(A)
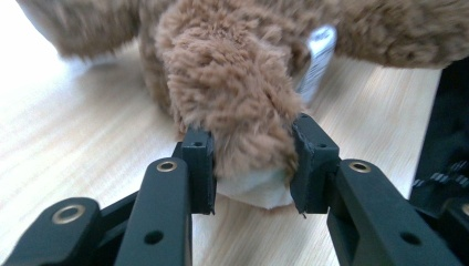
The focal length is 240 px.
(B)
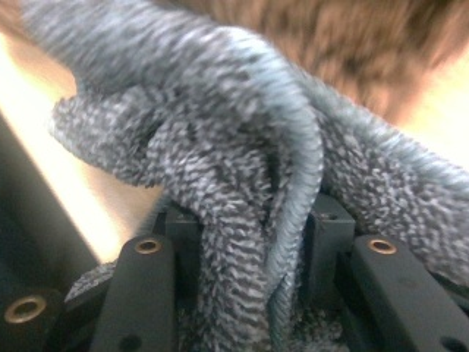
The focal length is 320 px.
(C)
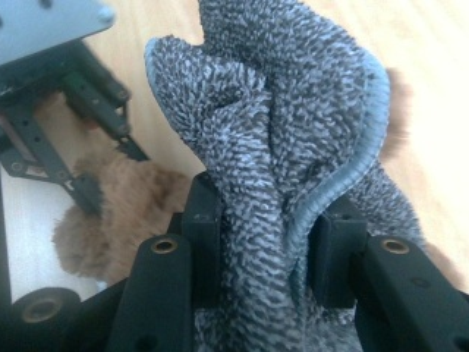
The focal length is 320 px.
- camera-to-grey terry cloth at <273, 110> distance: 8.7 centimeters
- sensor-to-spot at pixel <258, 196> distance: 8.0 centimeters
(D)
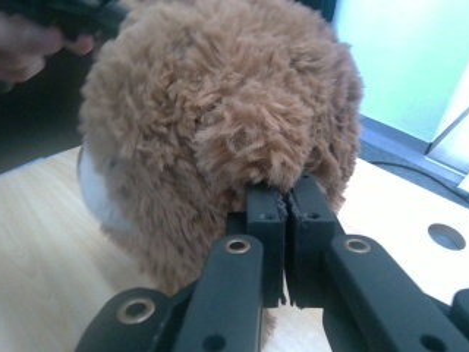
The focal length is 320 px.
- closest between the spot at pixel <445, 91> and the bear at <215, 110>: The bear at <215, 110>
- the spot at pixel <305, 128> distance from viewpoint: 9.2 centimeters
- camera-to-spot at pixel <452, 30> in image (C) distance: 33.1 centimeters
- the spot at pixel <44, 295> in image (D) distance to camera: 35.5 centimeters
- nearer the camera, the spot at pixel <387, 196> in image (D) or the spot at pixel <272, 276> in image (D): The spot at pixel <272, 276> in image (D)
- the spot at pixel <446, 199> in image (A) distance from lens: 16.8 centimeters
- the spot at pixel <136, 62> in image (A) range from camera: 21.2 centimeters
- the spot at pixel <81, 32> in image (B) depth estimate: 8.3 centimeters
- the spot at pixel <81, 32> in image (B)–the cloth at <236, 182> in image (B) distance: 5.8 centimeters
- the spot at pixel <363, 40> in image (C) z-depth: 32.2 centimeters
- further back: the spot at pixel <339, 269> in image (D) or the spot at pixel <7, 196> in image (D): The spot at pixel <7, 196> in image (D)
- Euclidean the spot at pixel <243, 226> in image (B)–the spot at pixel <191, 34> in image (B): 5.1 centimeters
